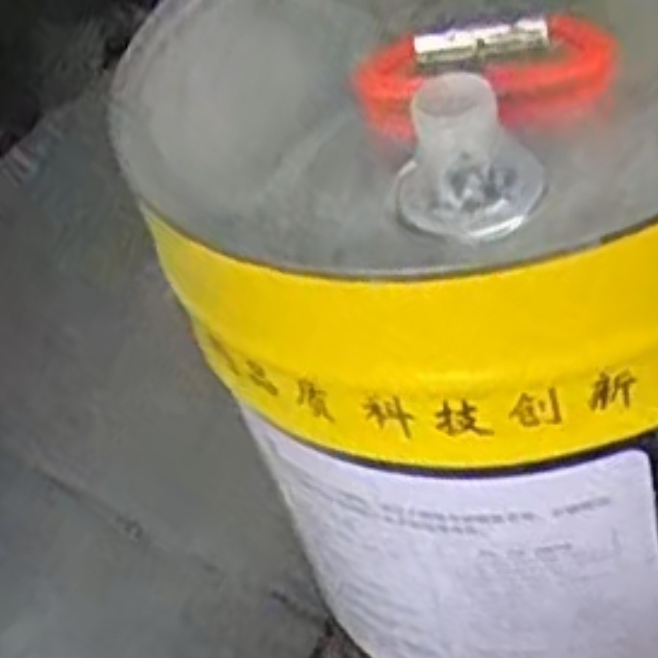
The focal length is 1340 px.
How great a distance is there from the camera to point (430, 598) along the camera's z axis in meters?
0.519

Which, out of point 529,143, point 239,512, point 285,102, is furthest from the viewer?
point 239,512

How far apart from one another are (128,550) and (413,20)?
0.399m

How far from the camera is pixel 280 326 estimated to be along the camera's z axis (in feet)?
1.461

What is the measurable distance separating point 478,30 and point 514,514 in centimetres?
17.6

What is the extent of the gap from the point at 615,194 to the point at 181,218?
0.461ft

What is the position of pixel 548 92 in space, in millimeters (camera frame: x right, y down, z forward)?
(75, -80, 459)

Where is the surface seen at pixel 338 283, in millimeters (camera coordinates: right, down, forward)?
(3, -14, 413)

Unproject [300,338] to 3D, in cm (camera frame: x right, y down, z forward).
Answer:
(-0.9, 0.3, 44.2)

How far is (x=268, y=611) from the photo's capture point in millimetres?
751

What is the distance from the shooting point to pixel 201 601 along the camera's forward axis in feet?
2.548

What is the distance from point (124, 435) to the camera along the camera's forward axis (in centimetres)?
84.2

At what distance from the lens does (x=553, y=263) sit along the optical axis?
1.279 ft

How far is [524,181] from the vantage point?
42.3cm

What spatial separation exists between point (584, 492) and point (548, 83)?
0.142 m

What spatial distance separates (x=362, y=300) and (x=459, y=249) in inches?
1.32

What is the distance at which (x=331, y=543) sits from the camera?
0.540 m

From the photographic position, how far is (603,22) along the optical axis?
49.0 cm

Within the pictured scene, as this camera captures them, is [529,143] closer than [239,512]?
Yes

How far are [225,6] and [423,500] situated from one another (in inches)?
8.53

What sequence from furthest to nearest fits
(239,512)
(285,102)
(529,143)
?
1. (239,512)
2. (285,102)
3. (529,143)

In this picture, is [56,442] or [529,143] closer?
[529,143]
